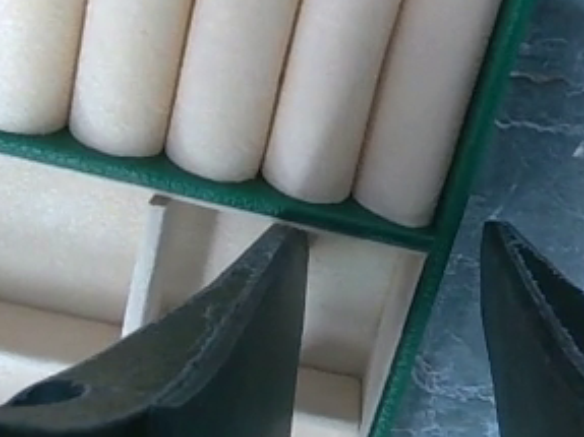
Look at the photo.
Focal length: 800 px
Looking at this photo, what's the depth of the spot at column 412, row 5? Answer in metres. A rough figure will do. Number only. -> 0.12
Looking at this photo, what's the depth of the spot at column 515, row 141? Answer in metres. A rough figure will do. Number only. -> 0.15
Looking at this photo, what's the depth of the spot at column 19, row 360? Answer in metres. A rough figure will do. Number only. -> 0.16
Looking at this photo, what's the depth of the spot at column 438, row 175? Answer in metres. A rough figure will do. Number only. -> 0.13
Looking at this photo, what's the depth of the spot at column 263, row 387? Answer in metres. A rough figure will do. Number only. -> 0.10
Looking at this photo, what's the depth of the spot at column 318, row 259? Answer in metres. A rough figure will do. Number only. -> 0.16
